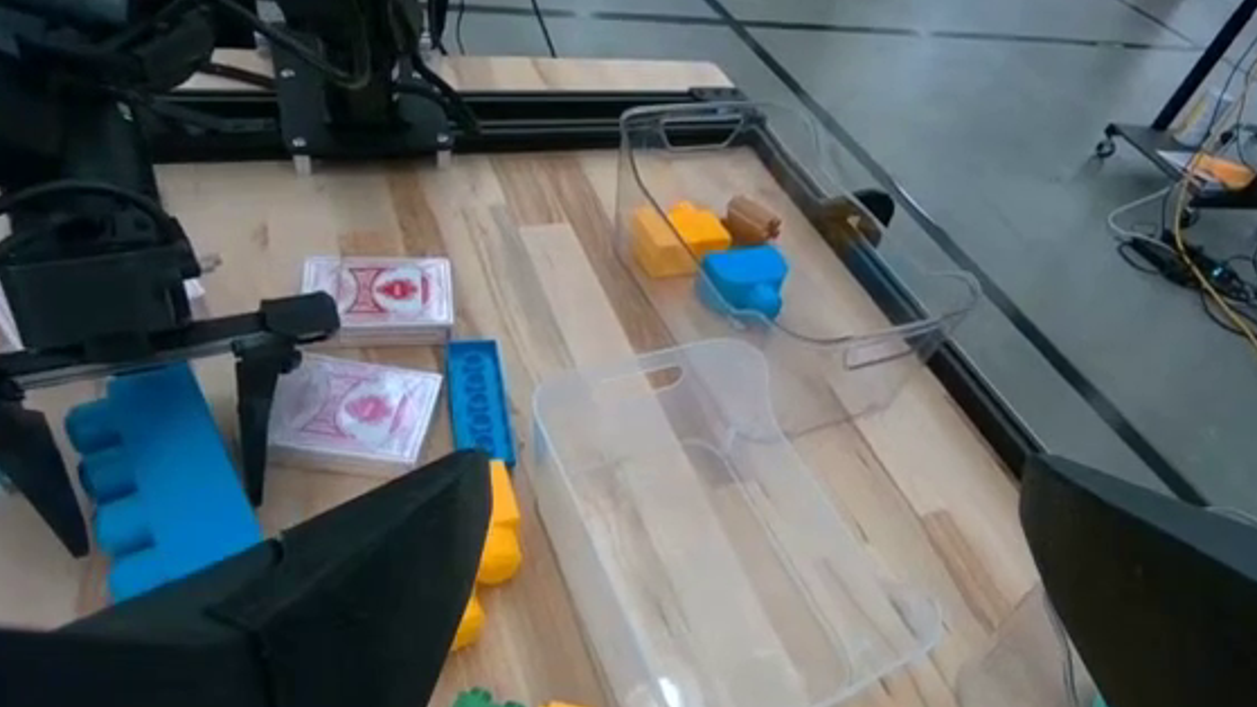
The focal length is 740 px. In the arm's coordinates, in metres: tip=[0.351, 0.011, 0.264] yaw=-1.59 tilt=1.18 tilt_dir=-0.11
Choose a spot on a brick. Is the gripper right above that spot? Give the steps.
Brick: pixel (163, 489)
Spot straight below the gripper: below the image
Error right in the image ≈ -0.212 m
Error up in the image ≈ 0.138 m
Image right, in the arm's axes = (cos(yaw), sin(yaw)) = (cos(-1.59), sin(-1.59)) = (-0.019, -1.000)
Image up, in the arm's axes = (-sin(yaw), cos(yaw)) = (1.000, -0.019)
Move = error right × image right + error up × image up = -0.212 × (-0.019, -1.000) + 0.138 × (1.000, -0.019) = (0.142, 0.209) m
Goal = tip + move = (0.351, 0.011) + (0.142, 0.209) = (0.493, 0.220) m
Length of the move = √(0.142² + 0.209²) = 0.253 m
Lined up (within 0.02 m)? 0.253 ≥ 0.02, so no
